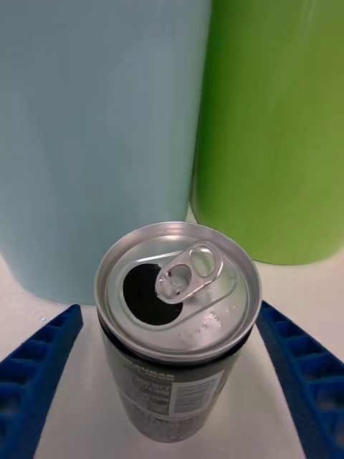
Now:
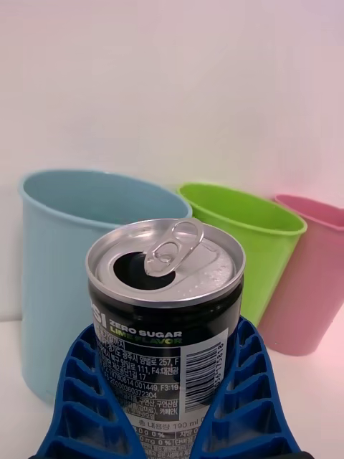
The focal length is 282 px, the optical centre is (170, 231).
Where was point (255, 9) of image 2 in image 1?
out of view
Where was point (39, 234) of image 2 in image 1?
out of view
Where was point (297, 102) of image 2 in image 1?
out of view
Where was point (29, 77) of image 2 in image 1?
out of view
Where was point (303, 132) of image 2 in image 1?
out of view
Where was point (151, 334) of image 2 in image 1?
moved
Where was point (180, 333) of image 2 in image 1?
moved
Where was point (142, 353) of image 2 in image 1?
moved
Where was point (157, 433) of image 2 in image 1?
moved
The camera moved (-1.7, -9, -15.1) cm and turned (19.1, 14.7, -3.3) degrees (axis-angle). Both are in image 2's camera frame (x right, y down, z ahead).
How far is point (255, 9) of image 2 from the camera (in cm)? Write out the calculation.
Same point in image 1: out of view, so can't triangulate
Depth: about 33.4 cm
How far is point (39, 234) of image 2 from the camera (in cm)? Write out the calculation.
Same point in image 1: out of view, so can't triangulate
Depth: about 22.1 cm
